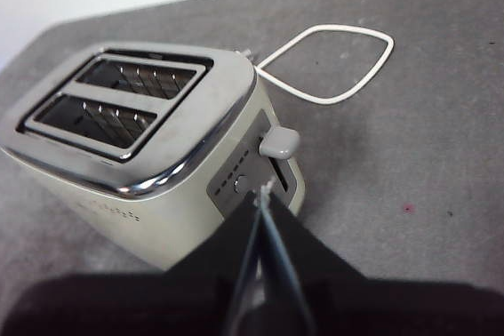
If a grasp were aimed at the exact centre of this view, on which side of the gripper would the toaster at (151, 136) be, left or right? left
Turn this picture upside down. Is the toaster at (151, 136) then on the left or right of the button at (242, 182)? right
